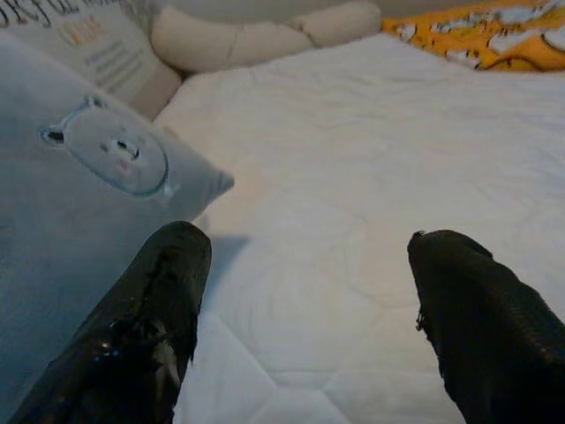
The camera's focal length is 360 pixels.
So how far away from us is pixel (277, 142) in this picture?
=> Close to 65.6 centimetres.
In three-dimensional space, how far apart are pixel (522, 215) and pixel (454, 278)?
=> Just about 37.6 centimetres.
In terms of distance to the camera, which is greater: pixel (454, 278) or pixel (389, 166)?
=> Pixel (389, 166), I'd say.
